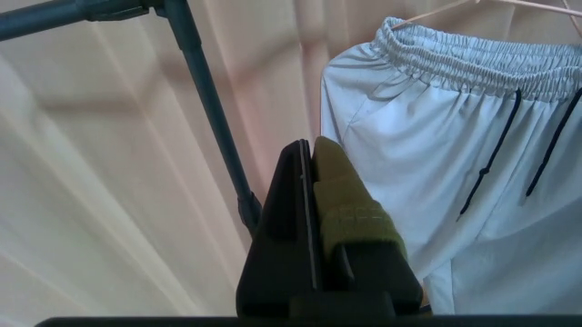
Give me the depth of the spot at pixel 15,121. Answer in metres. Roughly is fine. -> 0.39
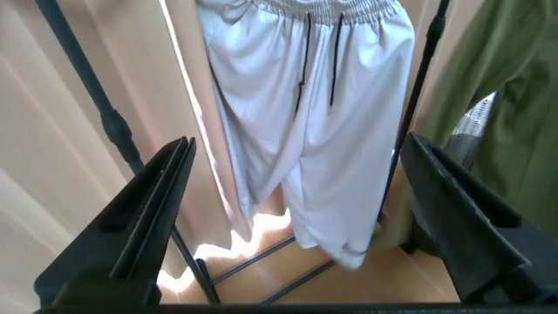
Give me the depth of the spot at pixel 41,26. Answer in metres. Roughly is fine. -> 0.43
